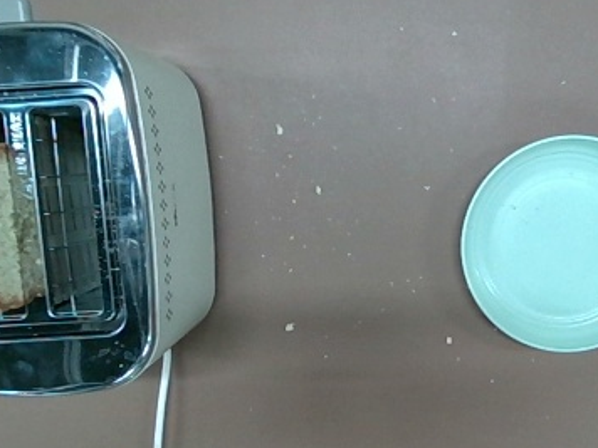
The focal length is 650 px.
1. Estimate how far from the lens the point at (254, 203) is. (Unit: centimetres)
Around 61.5 centimetres.
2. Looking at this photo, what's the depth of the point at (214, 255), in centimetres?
About 60.7 centimetres.
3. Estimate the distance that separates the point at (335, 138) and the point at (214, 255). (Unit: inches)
Somewhere around 6.1 inches.
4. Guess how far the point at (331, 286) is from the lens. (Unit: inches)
Around 24.1 inches.
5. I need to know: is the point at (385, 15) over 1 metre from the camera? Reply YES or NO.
NO
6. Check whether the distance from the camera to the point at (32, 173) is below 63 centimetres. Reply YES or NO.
YES
